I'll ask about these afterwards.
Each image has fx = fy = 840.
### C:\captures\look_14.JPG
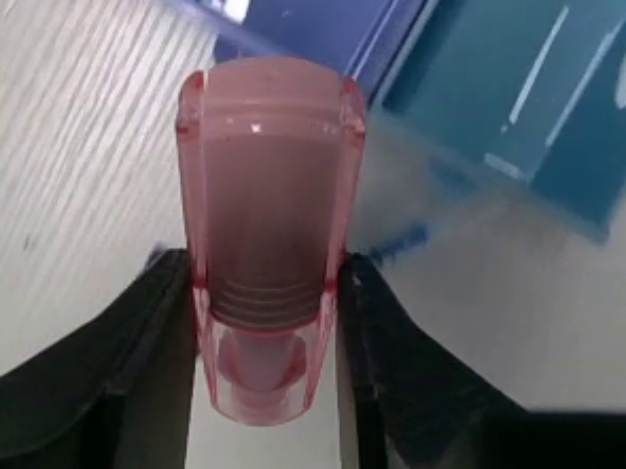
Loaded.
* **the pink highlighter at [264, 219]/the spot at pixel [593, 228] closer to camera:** The pink highlighter at [264, 219]
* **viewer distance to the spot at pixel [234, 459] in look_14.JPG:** 32cm
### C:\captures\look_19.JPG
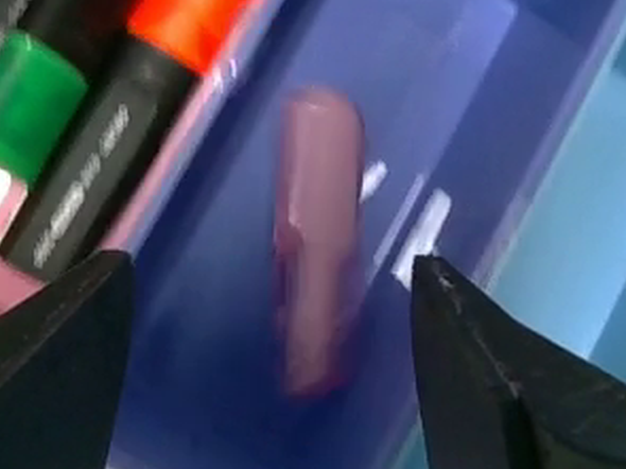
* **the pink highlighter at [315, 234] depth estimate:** 23cm
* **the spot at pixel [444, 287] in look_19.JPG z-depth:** 12cm
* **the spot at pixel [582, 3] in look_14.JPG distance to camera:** 28cm
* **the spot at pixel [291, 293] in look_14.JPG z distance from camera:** 14cm
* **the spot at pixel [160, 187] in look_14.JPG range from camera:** 30cm
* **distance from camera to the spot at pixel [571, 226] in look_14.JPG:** 22cm
